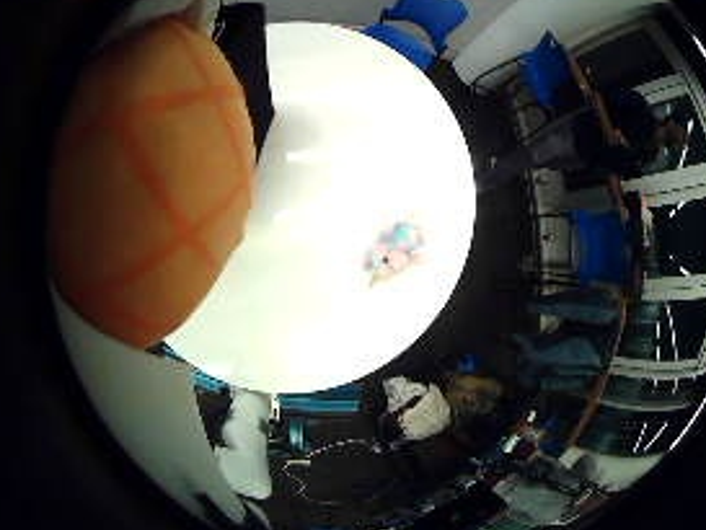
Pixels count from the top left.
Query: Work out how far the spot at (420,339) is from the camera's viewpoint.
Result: about 1.33 m
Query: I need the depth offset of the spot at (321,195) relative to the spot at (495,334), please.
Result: about -1.09 m
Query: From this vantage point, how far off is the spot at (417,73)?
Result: about 0.41 m
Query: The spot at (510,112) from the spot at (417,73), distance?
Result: about 2.42 m
